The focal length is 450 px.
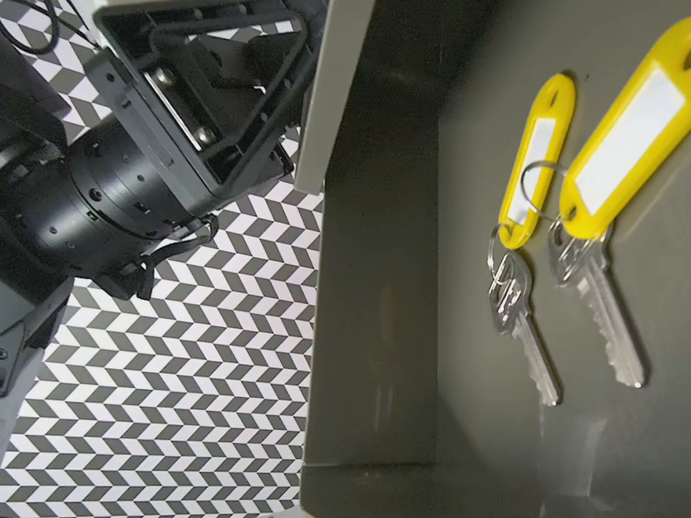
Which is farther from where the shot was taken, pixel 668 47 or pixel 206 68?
pixel 206 68

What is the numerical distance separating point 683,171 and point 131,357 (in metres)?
0.681

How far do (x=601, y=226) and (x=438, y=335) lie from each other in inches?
3.95

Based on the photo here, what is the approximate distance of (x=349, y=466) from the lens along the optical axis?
0.168 m

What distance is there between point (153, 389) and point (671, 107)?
70.4 cm

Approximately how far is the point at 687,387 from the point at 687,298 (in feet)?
0.055

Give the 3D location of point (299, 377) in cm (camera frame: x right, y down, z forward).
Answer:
(-6.6, 17.3, 70.1)

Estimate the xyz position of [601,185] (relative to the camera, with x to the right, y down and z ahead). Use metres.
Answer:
(0.058, -0.016, 0.095)

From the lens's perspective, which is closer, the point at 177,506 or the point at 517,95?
the point at 517,95

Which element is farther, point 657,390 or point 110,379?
point 110,379

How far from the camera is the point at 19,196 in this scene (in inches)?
10.15

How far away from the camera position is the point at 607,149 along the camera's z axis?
94mm

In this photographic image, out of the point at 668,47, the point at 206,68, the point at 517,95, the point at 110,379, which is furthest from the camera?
the point at 110,379

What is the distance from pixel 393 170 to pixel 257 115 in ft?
0.193

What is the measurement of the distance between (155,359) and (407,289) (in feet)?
1.822

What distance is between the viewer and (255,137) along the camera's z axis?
20.3 cm

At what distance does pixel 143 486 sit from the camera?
72.0cm

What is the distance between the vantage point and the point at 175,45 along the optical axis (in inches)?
7.81

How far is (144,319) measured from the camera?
63.9 centimetres

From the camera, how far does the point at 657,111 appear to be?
82 mm

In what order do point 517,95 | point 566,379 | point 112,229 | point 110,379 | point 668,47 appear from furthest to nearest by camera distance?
point 110,379
point 112,229
point 517,95
point 566,379
point 668,47

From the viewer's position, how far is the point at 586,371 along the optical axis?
103 millimetres

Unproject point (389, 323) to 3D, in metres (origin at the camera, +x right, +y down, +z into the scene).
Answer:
(0.020, 0.026, 0.186)
